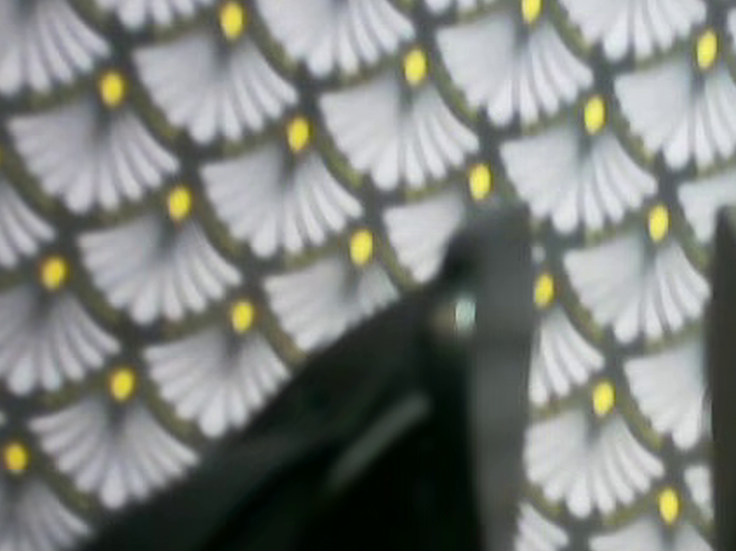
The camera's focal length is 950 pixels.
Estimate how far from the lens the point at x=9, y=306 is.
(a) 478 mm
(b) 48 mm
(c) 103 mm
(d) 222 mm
d
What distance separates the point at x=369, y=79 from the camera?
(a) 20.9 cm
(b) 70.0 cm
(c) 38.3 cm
a
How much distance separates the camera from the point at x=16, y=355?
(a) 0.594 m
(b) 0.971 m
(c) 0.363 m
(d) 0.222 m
d
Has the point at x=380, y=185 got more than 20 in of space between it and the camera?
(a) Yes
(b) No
b
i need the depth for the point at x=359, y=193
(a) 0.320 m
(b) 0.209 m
b
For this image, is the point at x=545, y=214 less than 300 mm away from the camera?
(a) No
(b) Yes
b
